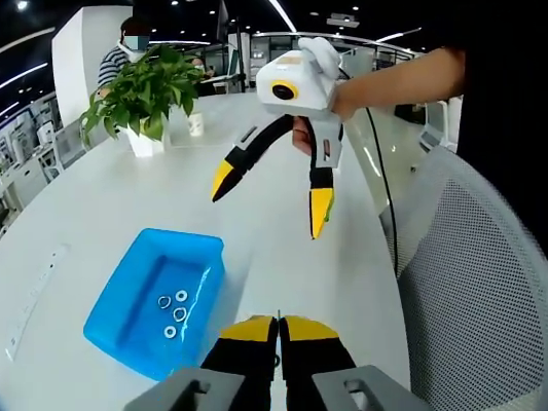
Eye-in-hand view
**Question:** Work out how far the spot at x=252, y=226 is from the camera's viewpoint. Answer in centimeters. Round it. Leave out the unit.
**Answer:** 33

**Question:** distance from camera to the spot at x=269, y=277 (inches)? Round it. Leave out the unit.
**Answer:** 10

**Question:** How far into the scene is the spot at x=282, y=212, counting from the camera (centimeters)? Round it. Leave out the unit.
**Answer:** 36

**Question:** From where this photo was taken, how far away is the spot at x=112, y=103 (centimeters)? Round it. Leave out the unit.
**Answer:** 43

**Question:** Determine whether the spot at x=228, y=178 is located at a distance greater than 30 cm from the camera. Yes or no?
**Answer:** no

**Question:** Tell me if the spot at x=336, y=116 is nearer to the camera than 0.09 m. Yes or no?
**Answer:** no

